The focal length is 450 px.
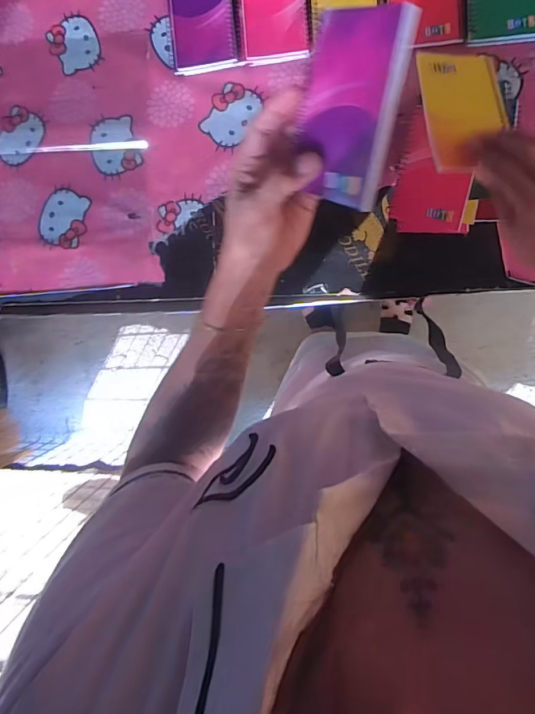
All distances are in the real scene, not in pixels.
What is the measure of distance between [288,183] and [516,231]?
207 millimetres

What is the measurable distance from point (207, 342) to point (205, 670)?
0.235 m

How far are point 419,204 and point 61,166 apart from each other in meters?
0.496

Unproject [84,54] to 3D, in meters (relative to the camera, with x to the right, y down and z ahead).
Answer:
(-0.259, -0.432, 0.568)

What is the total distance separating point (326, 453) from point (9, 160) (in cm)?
63.4

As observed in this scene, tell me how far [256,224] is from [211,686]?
0.251m

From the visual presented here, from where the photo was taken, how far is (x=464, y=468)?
242 millimetres

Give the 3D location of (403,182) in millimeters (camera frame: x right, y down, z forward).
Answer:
(157, -204, 461)

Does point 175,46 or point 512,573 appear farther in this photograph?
point 175,46

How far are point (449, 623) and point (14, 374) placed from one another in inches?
74.02

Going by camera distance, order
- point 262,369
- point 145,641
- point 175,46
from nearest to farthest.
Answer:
point 145,641 < point 175,46 < point 262,369

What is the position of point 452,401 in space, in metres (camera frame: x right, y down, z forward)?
(0.126, 0.023, 0.304)

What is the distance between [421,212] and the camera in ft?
1.519

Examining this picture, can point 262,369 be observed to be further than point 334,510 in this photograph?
Yes

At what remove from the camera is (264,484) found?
0.923 feet

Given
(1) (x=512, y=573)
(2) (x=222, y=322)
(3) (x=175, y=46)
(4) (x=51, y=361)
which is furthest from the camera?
(4) (x=51, y=361)

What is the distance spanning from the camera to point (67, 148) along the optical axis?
0.604m

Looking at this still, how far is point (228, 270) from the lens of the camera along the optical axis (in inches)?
14.44

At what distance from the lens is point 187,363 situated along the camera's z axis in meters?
0.426

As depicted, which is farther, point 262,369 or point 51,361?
point 51,361

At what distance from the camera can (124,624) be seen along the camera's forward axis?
0.816 ft

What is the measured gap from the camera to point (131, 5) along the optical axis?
537 mm

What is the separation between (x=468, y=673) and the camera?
0.629 feet
